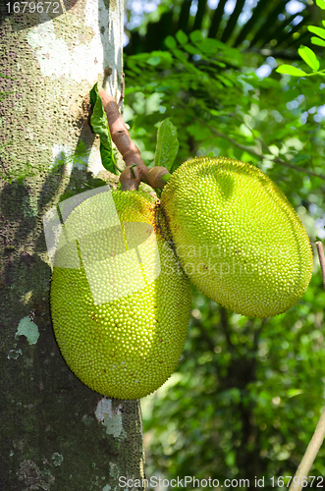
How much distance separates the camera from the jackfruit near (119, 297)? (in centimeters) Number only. 86.4
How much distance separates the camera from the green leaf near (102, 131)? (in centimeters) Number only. 93.7
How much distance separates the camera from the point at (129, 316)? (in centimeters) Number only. 86.3
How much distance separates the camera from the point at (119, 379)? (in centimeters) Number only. 85.0
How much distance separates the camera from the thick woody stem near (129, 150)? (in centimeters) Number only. 100.3
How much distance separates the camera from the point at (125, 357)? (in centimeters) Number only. 85.3
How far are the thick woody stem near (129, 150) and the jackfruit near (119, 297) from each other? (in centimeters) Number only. 27.4
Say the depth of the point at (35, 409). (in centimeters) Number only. 81.8
